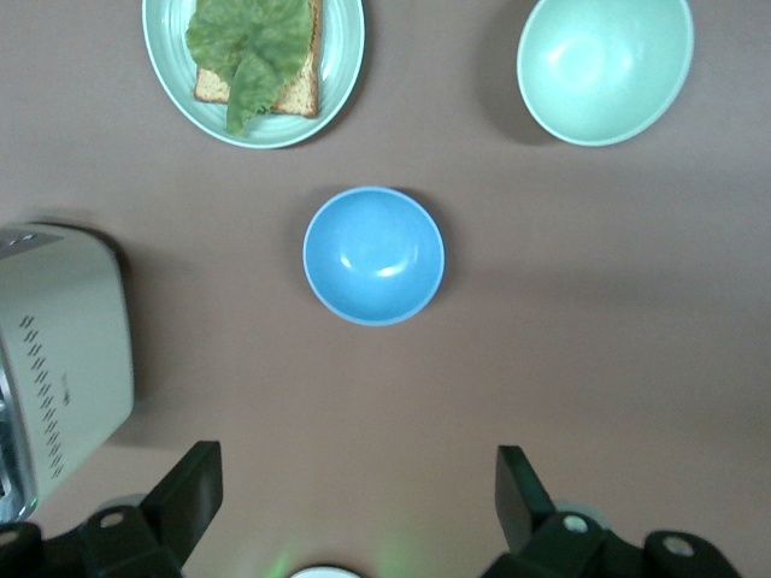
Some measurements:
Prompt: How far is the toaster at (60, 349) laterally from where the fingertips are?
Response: Roughly 11.6 in left for the toaster at (60, 349).

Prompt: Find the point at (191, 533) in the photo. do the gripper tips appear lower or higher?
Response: In the photo, the gripper tips appear higher than the point at (191, 533).

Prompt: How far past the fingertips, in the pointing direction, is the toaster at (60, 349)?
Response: Approx. 10.3 in.

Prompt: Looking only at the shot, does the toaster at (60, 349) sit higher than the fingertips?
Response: Yes.

